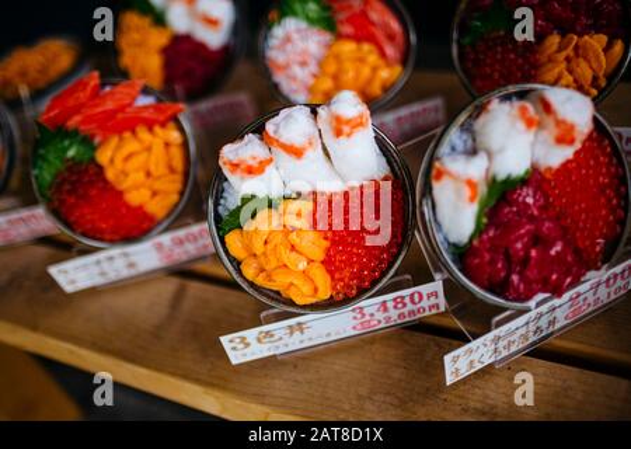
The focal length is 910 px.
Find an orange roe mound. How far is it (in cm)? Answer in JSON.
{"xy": [589, 198], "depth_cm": 58.1}
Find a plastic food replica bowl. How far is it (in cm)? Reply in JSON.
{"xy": [328, 303], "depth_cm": 59.9}
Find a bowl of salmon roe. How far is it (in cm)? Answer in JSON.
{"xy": [341, 243], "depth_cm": 58.2}
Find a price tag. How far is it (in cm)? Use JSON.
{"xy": [334, 323], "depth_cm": 62.7}
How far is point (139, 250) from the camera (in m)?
0.712
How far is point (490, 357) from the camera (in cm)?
61.1
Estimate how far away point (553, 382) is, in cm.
61.4
